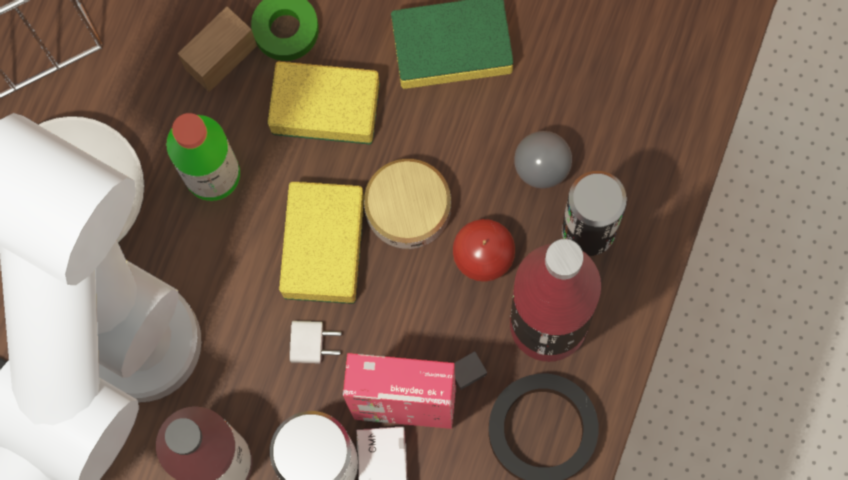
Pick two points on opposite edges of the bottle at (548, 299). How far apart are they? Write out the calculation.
Actual span ≈ 7.2 cm
Opposite edges: (513, 293), (595, 307)
Span in pixels = √((595 - 513)² + (307 - 293)²) = 83 px
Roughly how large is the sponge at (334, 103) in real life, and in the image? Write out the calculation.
Actual span ≈ 10.4 cm
Opposite edges: (271, 97), (376, 108)
Span in pixels = √((376 - 271)² + (108 - 97)²) = 106 px
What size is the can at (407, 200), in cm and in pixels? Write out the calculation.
Actual span ≈ 8.8 cm
Opposite edges: (407, 159), (407, 248)
Span in pixels = 248 - 159 = 89 px
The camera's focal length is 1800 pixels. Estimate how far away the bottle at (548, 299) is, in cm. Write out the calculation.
Distance = focal length × actual span / span in pixels = 1800 × 7.2 / 83 = 156.1 cm
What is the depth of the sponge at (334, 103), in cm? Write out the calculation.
Distance = focal length × actual span / span in pixels = 1800 × 10.4 / 106 = 176.6 cm
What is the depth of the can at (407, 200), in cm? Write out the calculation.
Distance = focal length × actual span / span in pixels = 1800 × 8.8 / 89 = 178.0 cm
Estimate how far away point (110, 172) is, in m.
1.29
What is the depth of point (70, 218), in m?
1.26
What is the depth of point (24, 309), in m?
1.34
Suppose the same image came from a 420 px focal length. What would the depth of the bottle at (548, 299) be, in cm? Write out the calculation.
Distance = focal length × actual span / span in pixels = 420 × 7.2 / 83 = 36.4 cm
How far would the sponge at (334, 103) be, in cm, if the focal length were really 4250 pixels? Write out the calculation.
Distance = focal length × actual span / span in pixels = 4250 × 10.4 / 106 = 417.0 cm
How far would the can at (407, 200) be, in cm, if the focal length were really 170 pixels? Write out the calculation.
Distance = focal length × actual span / span in pixels = 170 × 8.8 / 89 = 16.8 cm
